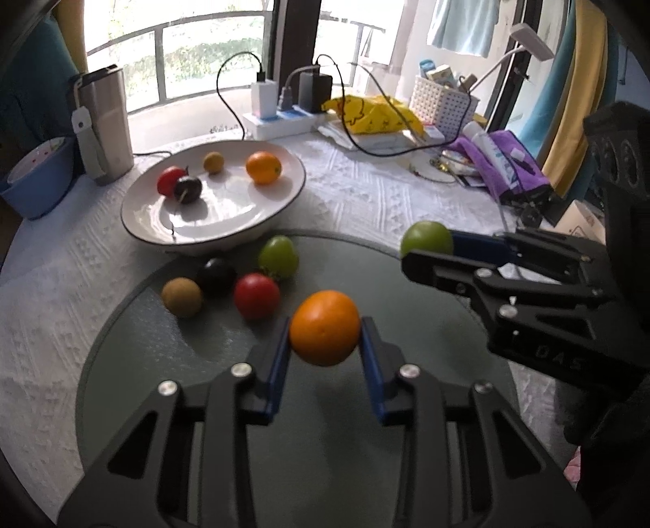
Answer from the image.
estimated 3D distance, the surface at (322, 226) to the surface at (174, 270) (mm):
130
measured depth of the surface at (162, 117) (mm):
1199
measured distance the surface at (432, 258) to the surface at (268, 418) (mm):
103
farthest of the surface at (322, 226) and the surface at (138, 319):
surface at (322, 226)
d(the surface at (138, 319), the surface at (162, 117)) (mm):
1750
nearer of the surface at (432, 258) and the surface at (404, 327):
surface at (432, 258)
the surface at (268, 418) depth value (mm):
66
the surface at (174, 270) camera range (mm):
167
